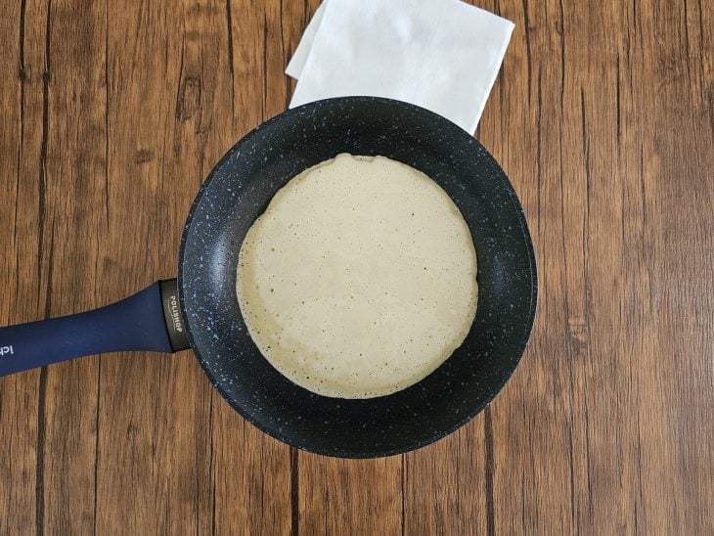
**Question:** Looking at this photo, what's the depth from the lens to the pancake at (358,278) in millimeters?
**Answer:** Roughly 679 millimeters from the viewpoint.

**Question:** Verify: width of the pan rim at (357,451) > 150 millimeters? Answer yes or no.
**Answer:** Yes

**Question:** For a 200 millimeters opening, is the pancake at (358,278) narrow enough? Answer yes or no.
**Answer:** Yes

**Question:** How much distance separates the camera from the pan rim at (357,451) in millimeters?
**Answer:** Approximately 637 millimeters.

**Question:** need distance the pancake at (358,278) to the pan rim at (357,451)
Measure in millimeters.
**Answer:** Around 119 millimeters, point to point.

